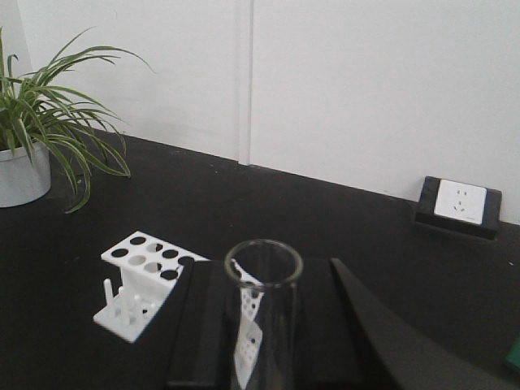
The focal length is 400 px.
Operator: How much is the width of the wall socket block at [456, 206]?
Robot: 10.0 cm
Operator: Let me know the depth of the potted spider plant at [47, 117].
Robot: 80.8 cm
